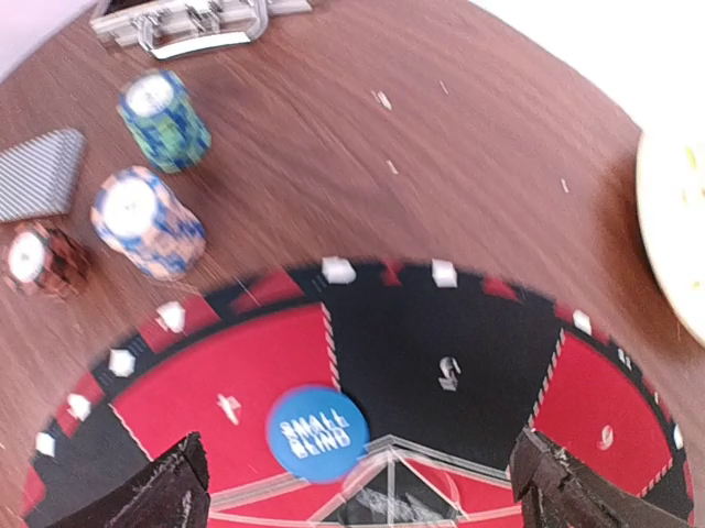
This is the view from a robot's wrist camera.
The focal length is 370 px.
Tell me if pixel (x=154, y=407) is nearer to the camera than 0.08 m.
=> no
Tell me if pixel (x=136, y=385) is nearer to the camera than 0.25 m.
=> yes
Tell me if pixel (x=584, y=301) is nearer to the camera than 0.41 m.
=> yes
